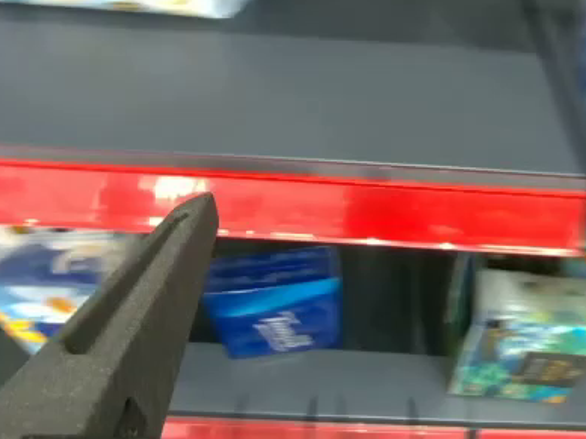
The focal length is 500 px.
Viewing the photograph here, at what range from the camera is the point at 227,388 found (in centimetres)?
64.0

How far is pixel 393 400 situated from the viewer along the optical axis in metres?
0.60

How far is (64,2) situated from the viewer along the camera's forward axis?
41.1 cm

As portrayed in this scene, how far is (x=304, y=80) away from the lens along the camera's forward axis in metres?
0.34

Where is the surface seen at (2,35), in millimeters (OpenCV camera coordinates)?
(-210, -135, 401)

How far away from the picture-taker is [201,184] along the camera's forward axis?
0.29m

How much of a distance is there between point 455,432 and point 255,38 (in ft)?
1.63

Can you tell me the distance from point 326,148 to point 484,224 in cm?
10.2

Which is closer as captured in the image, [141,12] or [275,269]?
[141,12]

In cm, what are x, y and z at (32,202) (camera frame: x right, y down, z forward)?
(-14.9, -0.9, 31.4)

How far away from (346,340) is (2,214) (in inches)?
17.77

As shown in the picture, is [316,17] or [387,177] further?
[316,17]

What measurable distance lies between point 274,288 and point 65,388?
18.73 inches

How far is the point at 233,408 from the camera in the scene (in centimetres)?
62.3

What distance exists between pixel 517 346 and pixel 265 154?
1.153 ft

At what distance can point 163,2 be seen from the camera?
39.3cm

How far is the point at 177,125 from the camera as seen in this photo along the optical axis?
31.6 centimetres

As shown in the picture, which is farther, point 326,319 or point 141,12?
point 326,319

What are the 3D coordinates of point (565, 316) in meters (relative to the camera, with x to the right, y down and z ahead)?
(0.258, 0.092, 0.440)

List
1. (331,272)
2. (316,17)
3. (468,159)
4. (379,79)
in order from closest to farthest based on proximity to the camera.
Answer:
(468,159) → (379,79) → (316,17) → (331,272)

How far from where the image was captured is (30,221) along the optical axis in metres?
0.32

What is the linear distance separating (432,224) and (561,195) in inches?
2.93

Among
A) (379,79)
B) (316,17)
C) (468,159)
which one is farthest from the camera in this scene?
(316,17)
